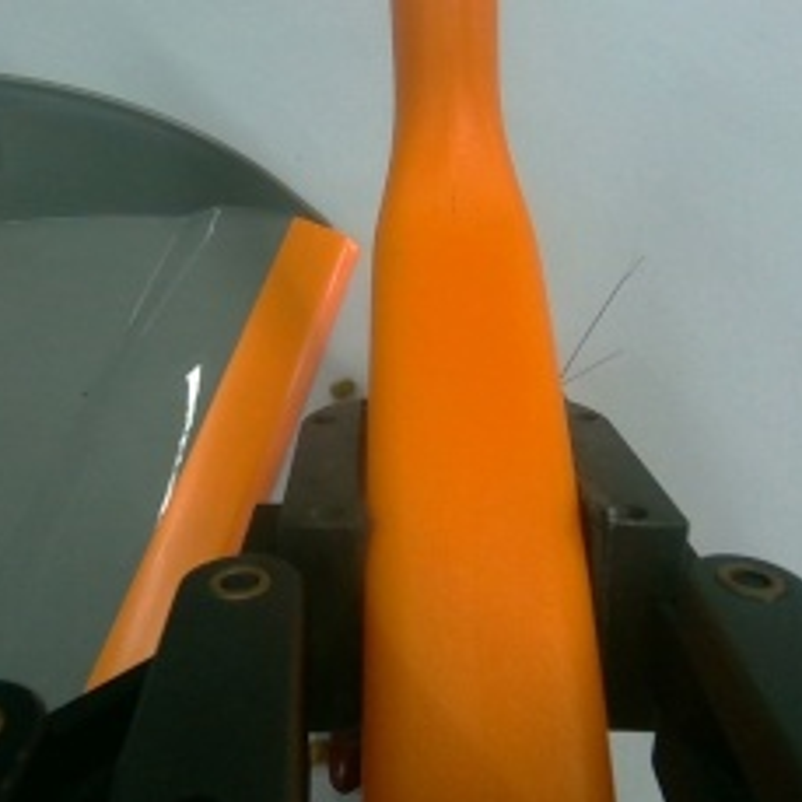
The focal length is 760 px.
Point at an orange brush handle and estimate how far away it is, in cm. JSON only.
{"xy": [481, 737], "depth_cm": 6.8}
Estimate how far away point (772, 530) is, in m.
0.152
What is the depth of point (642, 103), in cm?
21.2
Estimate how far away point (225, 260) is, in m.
0.183
